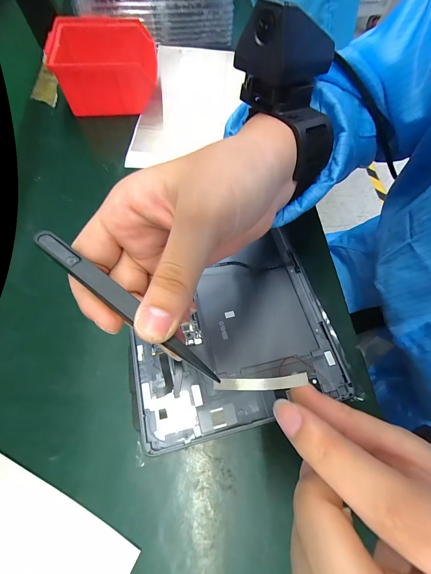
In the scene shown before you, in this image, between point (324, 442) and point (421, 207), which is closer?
point (324, 442)

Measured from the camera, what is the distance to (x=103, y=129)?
0.371 meters

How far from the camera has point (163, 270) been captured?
0.357 feet

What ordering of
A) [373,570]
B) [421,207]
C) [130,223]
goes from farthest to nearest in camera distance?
[421,207] → [130,223] → [373,570]

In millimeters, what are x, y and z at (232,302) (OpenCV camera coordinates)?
(15, 15, 235)

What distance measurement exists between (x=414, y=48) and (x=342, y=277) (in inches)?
11.55

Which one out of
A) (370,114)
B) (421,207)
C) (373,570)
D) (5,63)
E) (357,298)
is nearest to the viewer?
(373,570)

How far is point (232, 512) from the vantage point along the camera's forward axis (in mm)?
191

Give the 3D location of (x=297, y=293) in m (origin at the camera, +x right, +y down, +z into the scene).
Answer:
(0.078, 0.006, 0.242)

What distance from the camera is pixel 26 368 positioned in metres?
0.229

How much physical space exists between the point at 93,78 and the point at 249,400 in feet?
1.394

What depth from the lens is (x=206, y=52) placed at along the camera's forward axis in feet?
1.472

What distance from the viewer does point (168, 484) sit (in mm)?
200

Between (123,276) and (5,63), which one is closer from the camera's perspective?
(123,276)

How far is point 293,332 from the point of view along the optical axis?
22.6cm

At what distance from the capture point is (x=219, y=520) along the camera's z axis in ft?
0.620

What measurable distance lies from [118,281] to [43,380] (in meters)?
0.161

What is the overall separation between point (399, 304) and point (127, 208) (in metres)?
0.247

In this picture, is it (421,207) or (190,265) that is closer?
(190,265)

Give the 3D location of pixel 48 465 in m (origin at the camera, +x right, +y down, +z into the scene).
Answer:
(-0.131, 0.141, 0.199)

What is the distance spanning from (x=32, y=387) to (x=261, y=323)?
0.691 ft

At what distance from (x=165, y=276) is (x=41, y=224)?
26.2 cm

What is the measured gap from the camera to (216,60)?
0.460 meters
